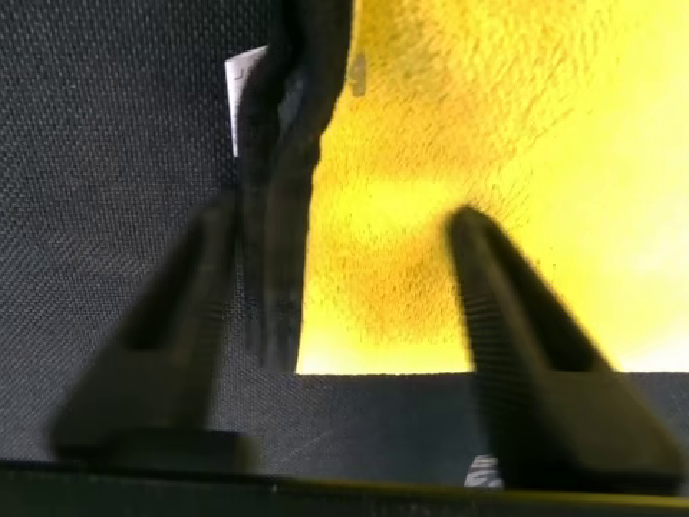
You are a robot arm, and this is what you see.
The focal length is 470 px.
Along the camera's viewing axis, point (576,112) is 5 inches out.
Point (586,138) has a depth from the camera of 5 inches.
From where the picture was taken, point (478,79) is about 5 inches away.
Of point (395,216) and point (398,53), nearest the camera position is point (398,53).
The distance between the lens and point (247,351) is 6 inches.
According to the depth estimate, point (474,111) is 5 inches from the camera.
